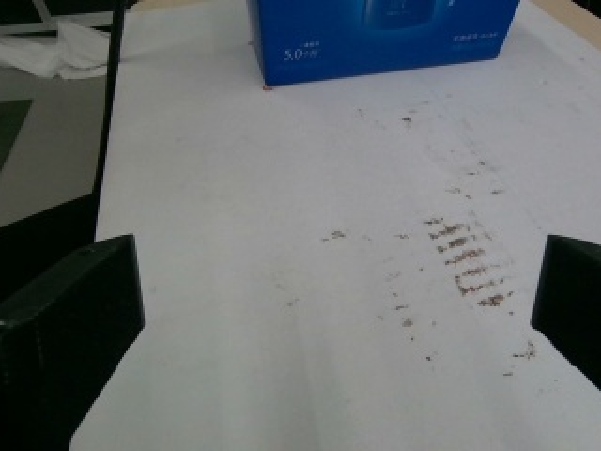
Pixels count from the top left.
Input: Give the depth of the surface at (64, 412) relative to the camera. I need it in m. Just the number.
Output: 0.065
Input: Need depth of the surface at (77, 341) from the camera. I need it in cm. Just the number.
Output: 6.9
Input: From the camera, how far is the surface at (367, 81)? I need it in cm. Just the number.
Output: 39.9
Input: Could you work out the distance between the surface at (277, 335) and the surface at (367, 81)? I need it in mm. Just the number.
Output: 274
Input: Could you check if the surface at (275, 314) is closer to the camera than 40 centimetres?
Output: yes
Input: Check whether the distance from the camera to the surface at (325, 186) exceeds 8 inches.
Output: yes
